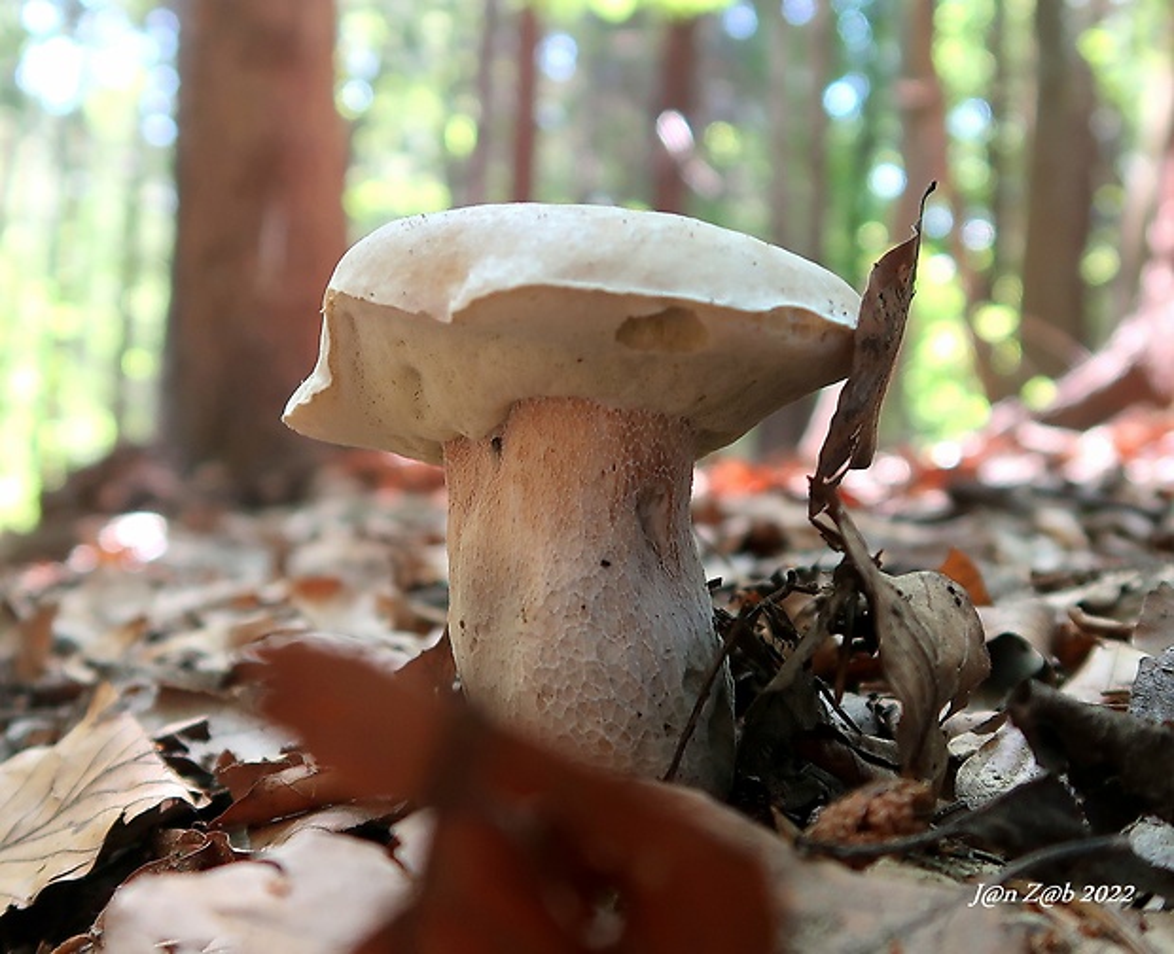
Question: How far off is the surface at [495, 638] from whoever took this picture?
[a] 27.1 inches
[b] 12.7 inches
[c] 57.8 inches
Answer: b

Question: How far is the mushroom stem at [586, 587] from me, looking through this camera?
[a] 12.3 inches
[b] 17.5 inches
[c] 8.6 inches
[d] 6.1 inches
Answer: a

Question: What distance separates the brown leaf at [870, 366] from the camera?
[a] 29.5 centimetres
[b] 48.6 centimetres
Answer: a

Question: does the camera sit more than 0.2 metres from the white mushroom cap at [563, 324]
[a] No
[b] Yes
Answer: b

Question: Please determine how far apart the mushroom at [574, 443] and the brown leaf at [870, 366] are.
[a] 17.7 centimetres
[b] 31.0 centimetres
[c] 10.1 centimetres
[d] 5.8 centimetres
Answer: d

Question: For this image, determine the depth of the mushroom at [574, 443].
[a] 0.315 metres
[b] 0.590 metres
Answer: a

